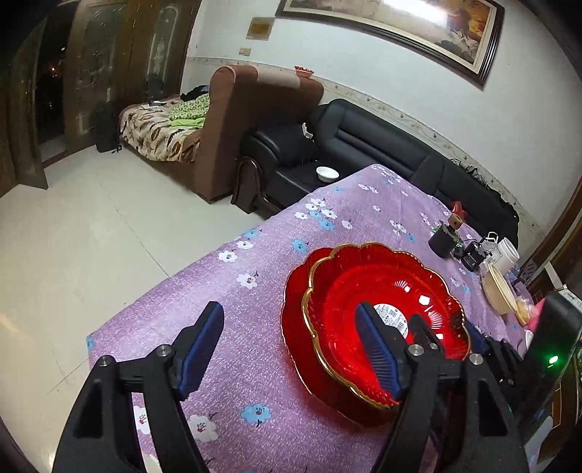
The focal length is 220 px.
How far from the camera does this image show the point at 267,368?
17.9cm

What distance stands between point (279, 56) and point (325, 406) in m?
2.420

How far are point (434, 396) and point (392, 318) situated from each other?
152 millimetres

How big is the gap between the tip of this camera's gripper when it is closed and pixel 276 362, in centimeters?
9.3

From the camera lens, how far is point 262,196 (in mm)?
1381

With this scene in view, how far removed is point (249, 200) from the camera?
1.463m

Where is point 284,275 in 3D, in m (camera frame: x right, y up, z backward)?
(-0.006, -0.036, -0.256)

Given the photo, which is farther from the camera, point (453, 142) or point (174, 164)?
point (174, 164)

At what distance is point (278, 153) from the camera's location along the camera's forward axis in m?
1.212

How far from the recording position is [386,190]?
55.0 cm

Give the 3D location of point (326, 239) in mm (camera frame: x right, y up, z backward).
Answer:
(53, 8, -324)

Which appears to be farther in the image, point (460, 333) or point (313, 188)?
point (313, 188)

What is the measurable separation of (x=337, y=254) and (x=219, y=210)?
1.393 m

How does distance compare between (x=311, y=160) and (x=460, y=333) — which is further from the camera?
(x=311, y=160)

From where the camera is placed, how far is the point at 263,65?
1703 millimetres

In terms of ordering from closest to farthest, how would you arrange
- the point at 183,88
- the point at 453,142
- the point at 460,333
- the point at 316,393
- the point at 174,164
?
the point at 316,393 → the point at 460,333 → the point at 453,142 → the point at 174,164 → the point at 183,88

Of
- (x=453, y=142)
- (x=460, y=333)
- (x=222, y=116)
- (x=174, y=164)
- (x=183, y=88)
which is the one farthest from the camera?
(x=183, y=88)

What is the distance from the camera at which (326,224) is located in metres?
0.347

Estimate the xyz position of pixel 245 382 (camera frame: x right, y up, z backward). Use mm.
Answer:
(-38, -118, -163)

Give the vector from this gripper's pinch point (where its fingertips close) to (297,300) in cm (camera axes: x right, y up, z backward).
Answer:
(0.7, -1.4, -6.0)

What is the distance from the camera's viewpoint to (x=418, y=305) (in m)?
0.198

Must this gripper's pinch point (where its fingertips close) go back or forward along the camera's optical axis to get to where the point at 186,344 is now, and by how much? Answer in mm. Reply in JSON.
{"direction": "back", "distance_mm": 53}

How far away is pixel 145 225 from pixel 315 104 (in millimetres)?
1568

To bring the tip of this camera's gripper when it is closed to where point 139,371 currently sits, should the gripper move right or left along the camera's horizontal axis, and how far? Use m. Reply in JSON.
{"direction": "left", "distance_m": 0.059}

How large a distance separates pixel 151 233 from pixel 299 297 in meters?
1.308

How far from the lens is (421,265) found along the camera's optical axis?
0.212 m

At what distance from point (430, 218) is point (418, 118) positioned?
1316mm
